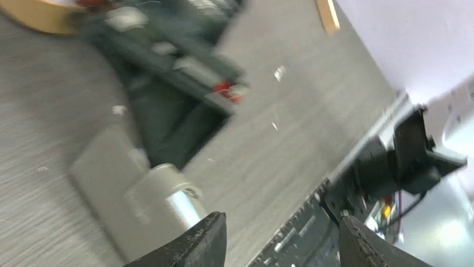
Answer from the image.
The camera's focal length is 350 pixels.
the tan tray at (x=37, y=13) forward offset from the jaw tips along the gripper's pointing direction - 18.4cm
end effector lateral offset to the tan tray - 19.0cm to the left
